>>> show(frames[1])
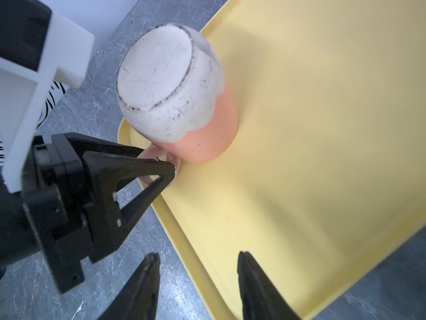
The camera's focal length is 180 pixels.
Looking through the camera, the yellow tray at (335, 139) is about 6.4 inches away.
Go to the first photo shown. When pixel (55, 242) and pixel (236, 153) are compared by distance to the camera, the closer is pixel (55, 242).
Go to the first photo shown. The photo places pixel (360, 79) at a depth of 6.7 inches.
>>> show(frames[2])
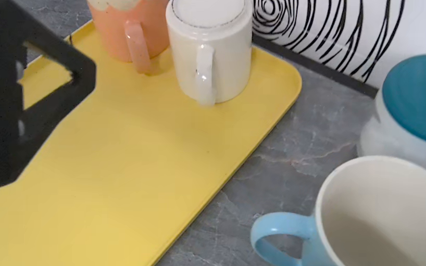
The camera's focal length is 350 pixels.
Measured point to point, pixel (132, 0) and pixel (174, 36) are 2.6 inches apart.
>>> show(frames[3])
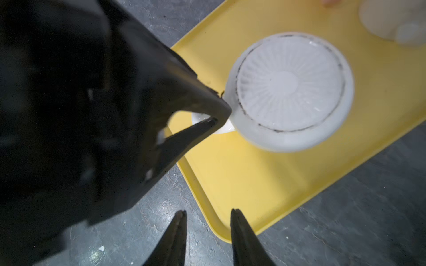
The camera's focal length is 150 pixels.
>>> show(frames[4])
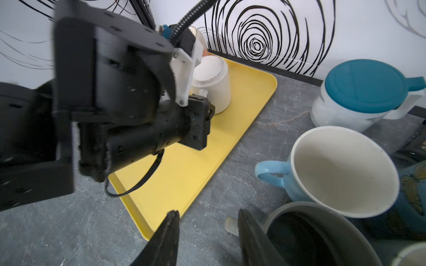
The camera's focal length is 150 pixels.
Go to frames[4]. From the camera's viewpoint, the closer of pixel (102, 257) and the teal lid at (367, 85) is the teal lid at (367, 85).
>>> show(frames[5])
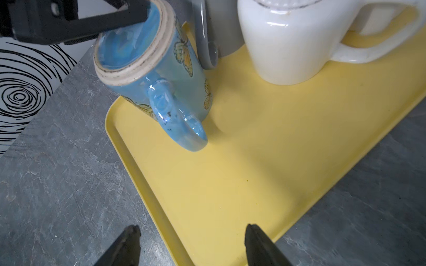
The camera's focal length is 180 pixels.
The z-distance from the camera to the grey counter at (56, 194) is 10.4 inches.
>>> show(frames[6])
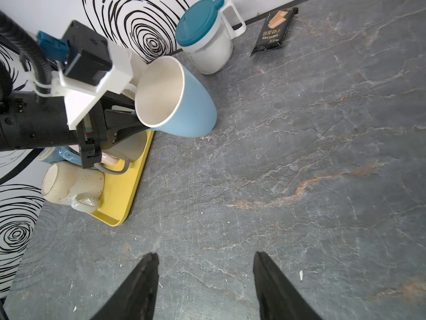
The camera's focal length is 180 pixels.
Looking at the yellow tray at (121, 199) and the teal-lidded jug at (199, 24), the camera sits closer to the teal-lidded jug.
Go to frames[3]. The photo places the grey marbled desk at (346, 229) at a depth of 6.1 inches.
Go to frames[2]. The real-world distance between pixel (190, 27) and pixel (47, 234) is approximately 8.5 inches.
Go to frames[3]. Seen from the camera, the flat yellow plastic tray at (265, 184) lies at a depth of 7.0 inches.
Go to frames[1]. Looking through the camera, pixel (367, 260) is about 5.3 inches away.
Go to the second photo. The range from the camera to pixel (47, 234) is 11.8 inches.
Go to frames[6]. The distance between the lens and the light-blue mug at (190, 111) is 9.3 inches.
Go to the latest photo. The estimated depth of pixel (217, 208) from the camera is 10.5 inches.
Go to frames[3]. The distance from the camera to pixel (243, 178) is 7.4 inches.
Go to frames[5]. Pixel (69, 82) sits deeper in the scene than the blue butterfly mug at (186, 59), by 7.4 inches.
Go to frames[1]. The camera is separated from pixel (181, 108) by 4.8 inches.
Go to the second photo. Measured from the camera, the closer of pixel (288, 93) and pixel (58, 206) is pixel (58, 206).
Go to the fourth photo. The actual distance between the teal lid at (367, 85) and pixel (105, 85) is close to 11.4 inches.
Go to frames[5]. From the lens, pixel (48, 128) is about 12.7 inches away.
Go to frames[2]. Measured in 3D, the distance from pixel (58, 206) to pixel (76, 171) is 1.5 inches.
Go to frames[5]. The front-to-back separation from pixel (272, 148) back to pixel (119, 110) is 3.1 inches.
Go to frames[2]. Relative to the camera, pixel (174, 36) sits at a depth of 13.6 inches.
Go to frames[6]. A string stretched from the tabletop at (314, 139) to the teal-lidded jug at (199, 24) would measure 9.6 inches.
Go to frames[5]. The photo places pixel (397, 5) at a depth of 5.7 inches.
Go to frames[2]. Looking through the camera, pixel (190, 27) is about 13.0 inches away.
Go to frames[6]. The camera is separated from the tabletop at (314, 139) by 9.1 inches.
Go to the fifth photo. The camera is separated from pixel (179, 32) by 5.8 inches.
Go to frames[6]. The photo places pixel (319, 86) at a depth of 9.8 inches.
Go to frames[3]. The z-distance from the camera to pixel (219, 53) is 9.1 inches.
